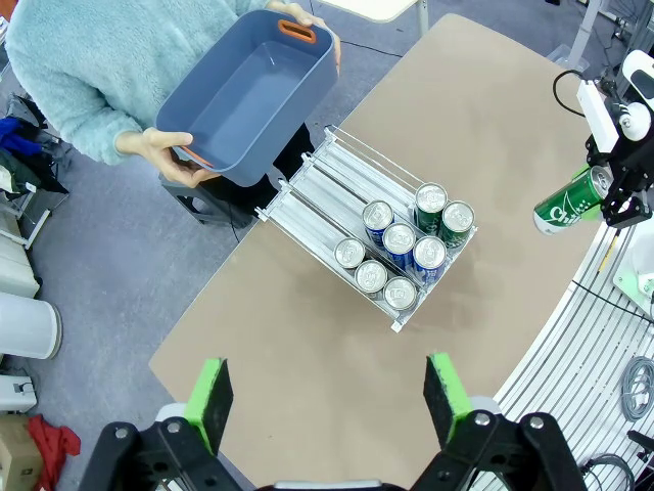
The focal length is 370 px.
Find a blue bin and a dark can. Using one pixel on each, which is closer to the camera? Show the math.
Blue bin: pixel (241, 102), depth ≈ 62.5 cm
Dark can: pixel (378, 212), depth ≈ 55.8 cm
Depths: 55.8 < 62.5
Closer to the camera: dark can
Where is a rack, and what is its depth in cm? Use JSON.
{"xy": [317, 209], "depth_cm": 75.9}
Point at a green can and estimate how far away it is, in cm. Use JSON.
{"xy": [562, 210], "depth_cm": 41.8}
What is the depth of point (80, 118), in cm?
56.8
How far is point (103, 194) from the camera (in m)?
2.105
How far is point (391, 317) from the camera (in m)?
0.671
